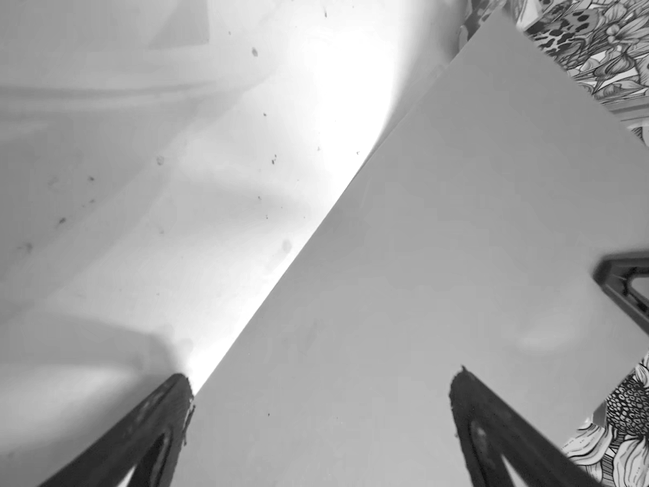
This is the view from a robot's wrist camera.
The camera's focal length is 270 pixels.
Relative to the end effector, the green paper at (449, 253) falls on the right.
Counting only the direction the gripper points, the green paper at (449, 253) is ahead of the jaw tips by 77 mm.
